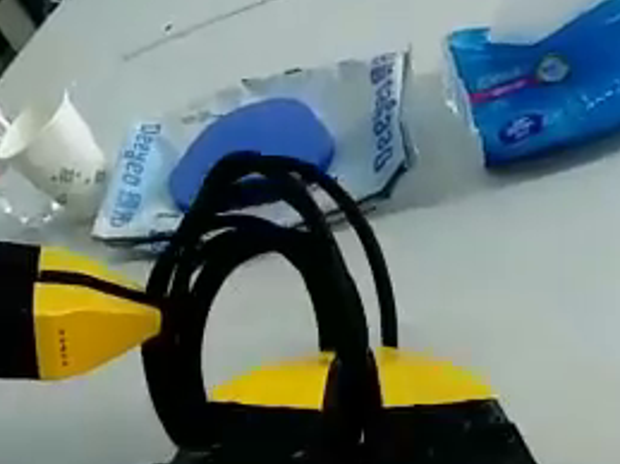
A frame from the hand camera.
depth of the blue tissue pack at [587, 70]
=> 208 mm.
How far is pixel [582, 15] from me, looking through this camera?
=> 197 mm.
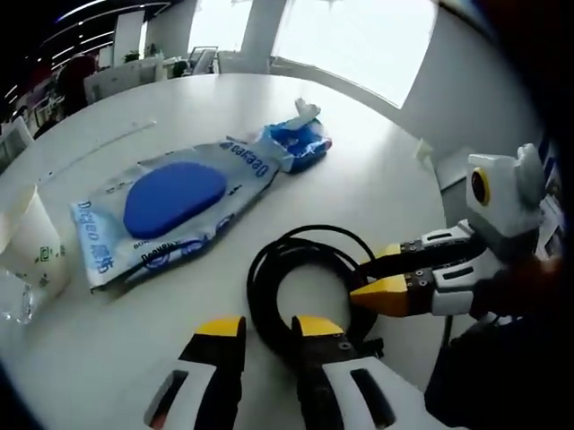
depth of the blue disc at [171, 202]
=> 147 mm.
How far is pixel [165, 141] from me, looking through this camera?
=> 224 mm.
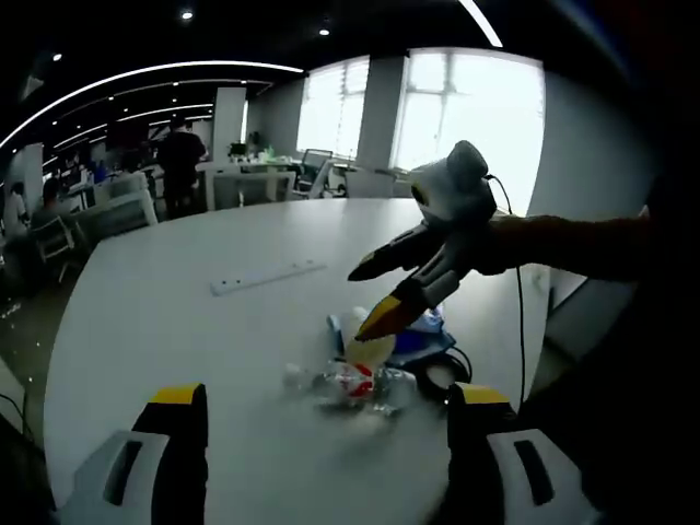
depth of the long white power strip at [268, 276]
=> 497 mm.
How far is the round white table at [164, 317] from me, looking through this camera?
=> 352 mm.
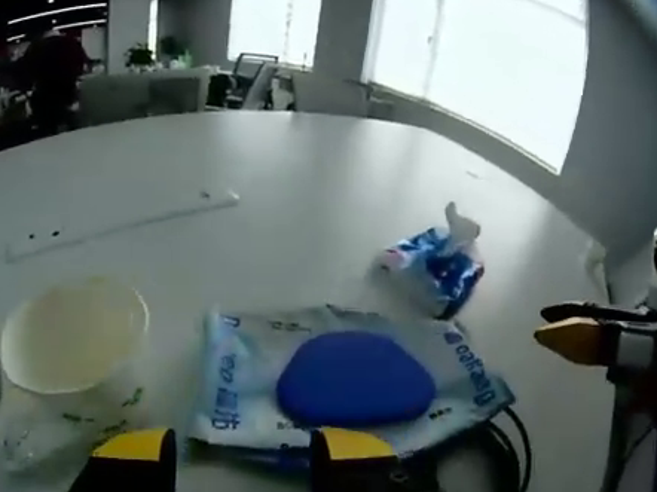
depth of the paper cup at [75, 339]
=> 104 mm.
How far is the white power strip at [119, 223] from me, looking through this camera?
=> 292 mm.
